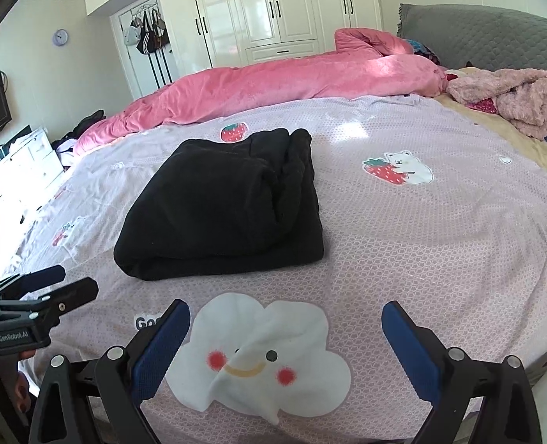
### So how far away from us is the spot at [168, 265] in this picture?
The camera sees the spot at [168, 265] at a depth of 201 mm.

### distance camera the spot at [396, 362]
From the lens, the spot at [396, 362] is about 119 mm away.

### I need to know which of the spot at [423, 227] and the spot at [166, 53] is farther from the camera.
Between the spot at [423, 227] and the spot at [166, 53], the object deeper in the scene is the spot at [166, 53].

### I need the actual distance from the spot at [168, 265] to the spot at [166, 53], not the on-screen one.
The real-world distance between the spot at [168, 265] and the spot at [166, 53] is approximately 3494 mm.

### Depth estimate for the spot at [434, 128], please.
Seen from the camera, the spot at [434, 128] lies at a depth of 347 mm.

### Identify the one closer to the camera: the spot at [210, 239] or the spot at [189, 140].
Comparing the spot at [210, 239] and the spot at [189, 140], the smaller distance from the camera belongs to the spot at [210, 239].

